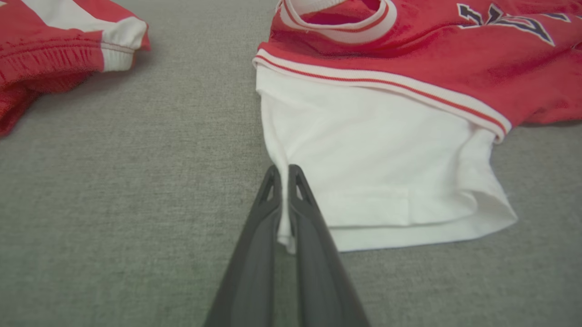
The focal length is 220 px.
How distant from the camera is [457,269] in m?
0.093

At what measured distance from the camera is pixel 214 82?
15.8cm

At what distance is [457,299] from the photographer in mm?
86

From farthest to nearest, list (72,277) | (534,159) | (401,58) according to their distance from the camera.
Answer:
(401,58) → (534,159) → (72,277)

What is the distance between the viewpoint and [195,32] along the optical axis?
211mm

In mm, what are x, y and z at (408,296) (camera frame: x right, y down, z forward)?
(47, 55, 87)

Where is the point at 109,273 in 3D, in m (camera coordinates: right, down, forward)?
(-0.075, 0.048, 0.089)

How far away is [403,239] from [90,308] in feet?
0.430

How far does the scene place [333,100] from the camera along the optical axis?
0.456 feet

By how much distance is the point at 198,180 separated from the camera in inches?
4.47

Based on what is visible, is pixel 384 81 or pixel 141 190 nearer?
pixel 141 190

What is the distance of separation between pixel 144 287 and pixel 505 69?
23.0 cm

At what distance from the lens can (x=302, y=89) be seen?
0.145 metres

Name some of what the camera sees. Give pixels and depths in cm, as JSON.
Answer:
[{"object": "white sleeve", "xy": [377, 159], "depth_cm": 11.4}]

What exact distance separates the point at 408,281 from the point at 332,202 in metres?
0.044

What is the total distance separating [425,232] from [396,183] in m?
0.025

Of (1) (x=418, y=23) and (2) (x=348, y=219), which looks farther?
(1) (x=418, y=23)

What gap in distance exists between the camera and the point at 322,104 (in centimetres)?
13.8
